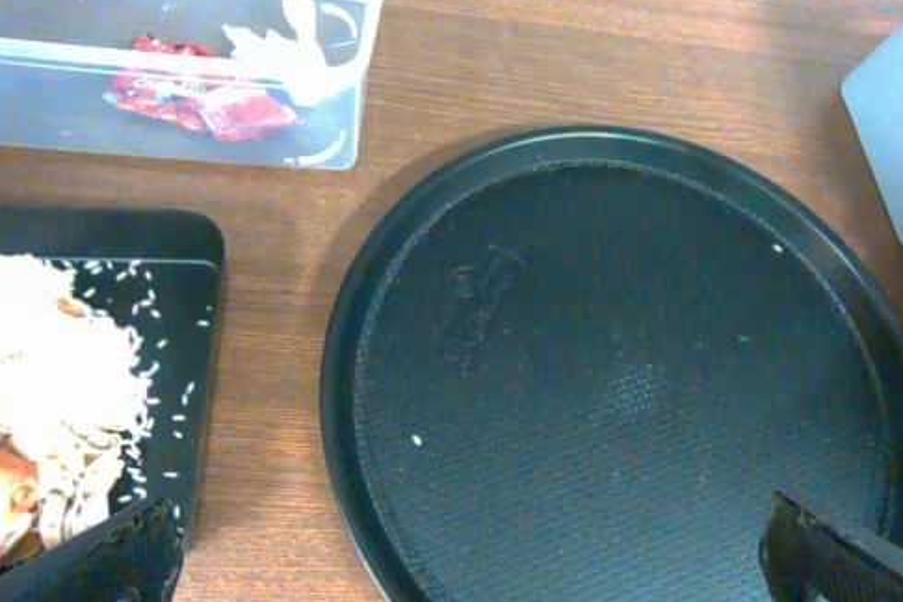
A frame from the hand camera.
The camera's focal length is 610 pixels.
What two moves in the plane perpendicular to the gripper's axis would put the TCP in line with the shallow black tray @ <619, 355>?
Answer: 8.8 cm right; 11.3 cm down
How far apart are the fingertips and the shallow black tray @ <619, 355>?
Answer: 28.7 cm
